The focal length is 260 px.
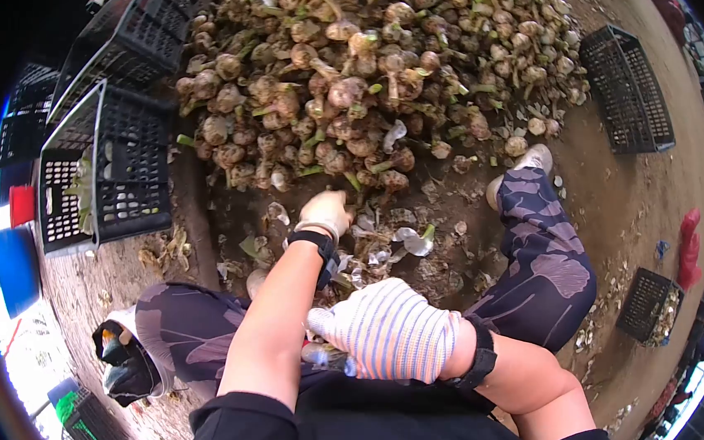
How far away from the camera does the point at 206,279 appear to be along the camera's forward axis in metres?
0.505

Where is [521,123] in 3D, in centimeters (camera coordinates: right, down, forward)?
(43.5, -26.4, 52.7)

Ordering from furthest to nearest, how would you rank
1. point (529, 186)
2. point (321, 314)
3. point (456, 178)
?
1. point (456, 178)
2. point (529, 186)
3. point (321, 314)

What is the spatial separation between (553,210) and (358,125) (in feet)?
1.210

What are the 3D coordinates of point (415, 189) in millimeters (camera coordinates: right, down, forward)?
(141, -68, 555)

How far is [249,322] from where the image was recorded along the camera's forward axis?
0.843 feet

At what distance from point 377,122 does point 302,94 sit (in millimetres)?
158

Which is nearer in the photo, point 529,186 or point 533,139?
point 529,186

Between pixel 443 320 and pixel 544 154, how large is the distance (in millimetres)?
571

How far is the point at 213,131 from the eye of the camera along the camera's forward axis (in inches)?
16.81

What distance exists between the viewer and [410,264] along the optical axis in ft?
1.854

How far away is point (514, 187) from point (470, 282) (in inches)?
10.40

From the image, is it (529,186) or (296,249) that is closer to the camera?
(296,249)

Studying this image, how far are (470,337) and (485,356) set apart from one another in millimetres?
22

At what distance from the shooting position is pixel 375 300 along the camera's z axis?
0.632ft

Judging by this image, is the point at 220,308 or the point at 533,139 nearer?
the point at 220,308

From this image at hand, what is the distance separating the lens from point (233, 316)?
0.317 meters

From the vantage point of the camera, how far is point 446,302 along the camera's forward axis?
57.5 centimetres

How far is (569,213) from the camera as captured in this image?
0.561 metres

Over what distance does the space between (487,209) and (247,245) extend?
0.586 meters

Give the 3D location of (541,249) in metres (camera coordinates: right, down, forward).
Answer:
(0.244, 0.035, 0.261)

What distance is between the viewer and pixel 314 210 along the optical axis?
40.7cm

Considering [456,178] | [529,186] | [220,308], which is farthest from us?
[456,178]
